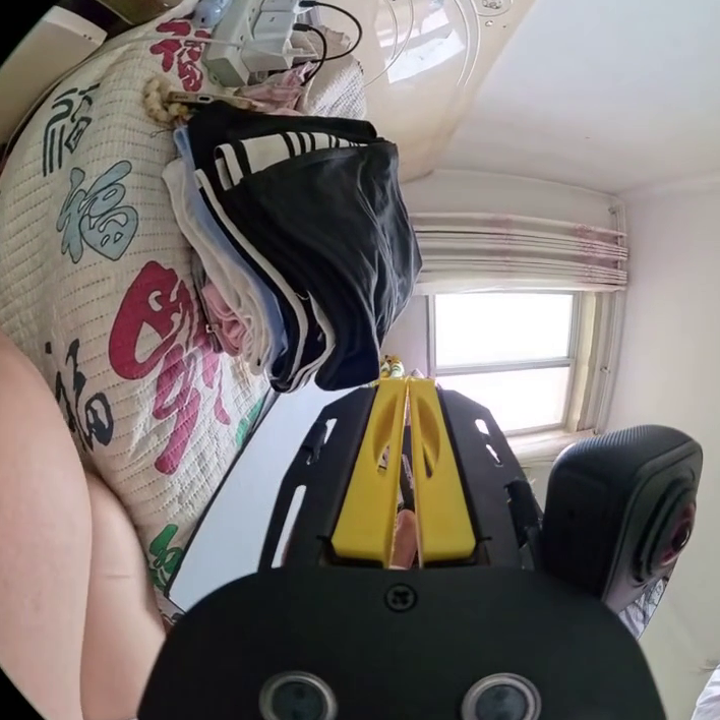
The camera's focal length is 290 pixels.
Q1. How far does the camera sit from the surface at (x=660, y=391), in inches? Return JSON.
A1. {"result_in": 72.3}

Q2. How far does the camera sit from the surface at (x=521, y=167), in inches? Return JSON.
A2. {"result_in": 83.5}

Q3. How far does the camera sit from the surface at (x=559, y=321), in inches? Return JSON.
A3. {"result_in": 115.1}

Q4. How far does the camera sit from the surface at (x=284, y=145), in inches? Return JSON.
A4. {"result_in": 12.4}

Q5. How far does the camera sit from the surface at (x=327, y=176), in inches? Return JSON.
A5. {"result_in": 14.4}

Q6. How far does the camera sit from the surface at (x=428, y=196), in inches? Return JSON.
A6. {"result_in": 100.4}

